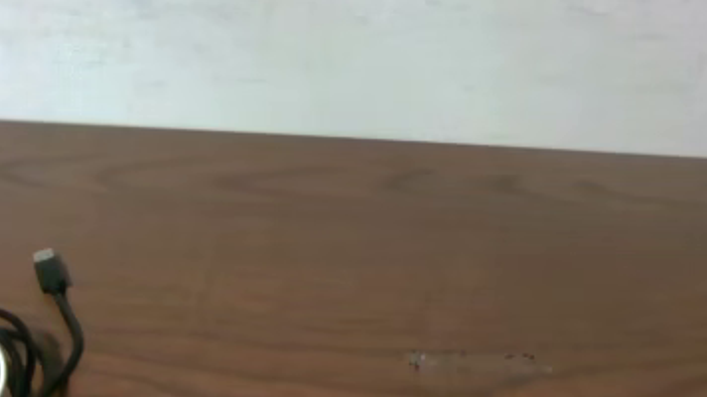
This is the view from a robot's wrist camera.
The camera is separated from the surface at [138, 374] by 33 cm.
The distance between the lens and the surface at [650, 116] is 59 cm.
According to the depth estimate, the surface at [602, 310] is 39 cm from the camera.
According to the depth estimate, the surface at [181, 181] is 53 cm from the camera.
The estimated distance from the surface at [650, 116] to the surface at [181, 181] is 42 cm.
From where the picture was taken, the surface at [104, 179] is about 53 cm away.
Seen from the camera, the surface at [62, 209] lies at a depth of 49 cm.
